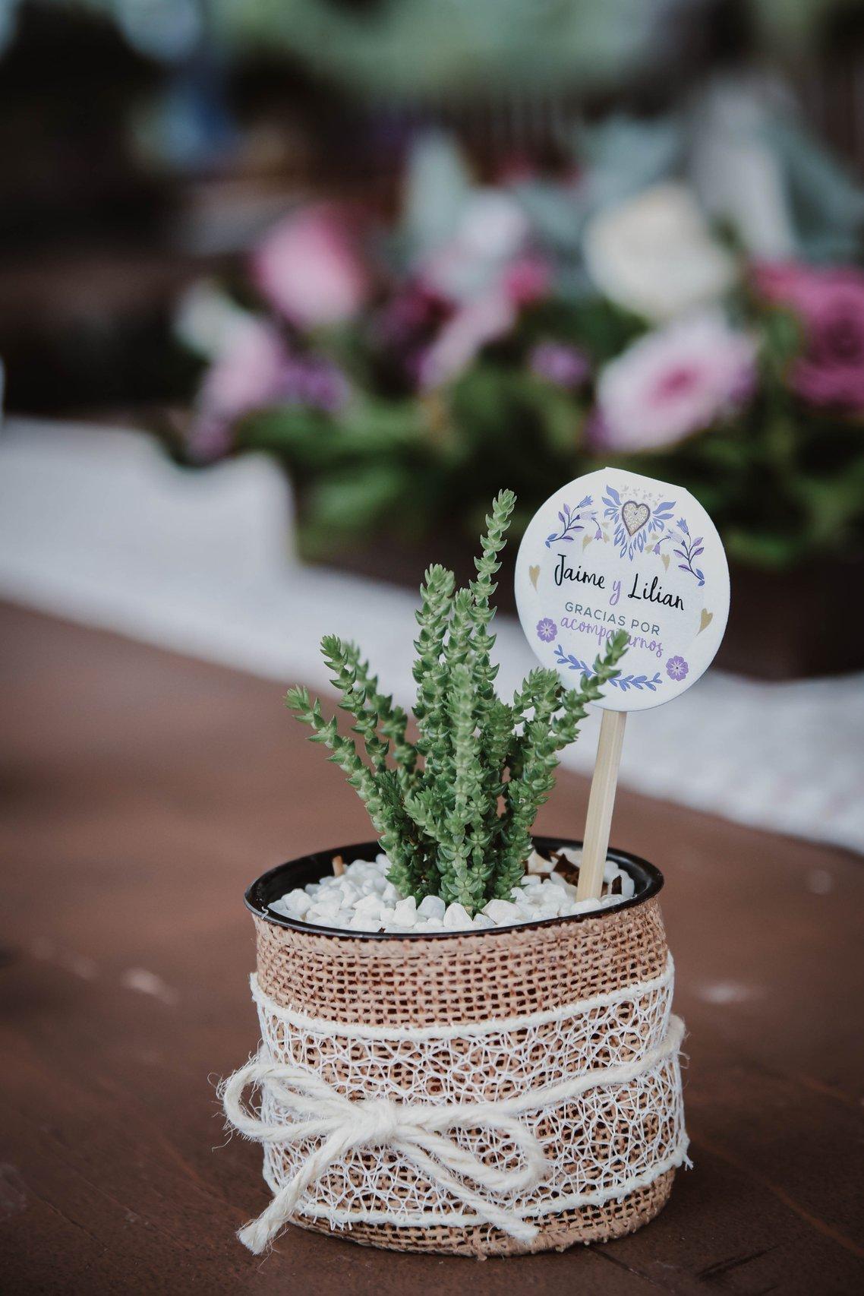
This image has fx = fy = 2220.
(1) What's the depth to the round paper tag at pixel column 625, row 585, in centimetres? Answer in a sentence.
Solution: The round paper tag at pixel column 625, row 585 lies at roughly 42.4 centimetres from the camera.
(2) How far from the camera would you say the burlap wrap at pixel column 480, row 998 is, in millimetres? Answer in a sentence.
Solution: The range from the camera to the burlap wrap at pixel column 480, row 998 is 408 millimetres.
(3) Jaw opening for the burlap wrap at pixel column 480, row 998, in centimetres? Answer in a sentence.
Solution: For the burlap wrap at pixel column 480, row 998, the width is 8.4 centimetres.
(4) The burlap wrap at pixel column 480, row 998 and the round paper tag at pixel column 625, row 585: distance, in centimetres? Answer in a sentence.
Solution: The direct distance between the burlap wrap at pixel column 480, row 998 and the round paper tag at pixel column 625, row 585 works out to 8.3 centimetres.
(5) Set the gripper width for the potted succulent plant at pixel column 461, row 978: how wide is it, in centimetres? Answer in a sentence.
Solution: To grasp the potted succulent plant at pixel column 461, row 978, the gripper must open about 7.9 centimetres.
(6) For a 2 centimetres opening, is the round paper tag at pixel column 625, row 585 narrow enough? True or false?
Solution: false
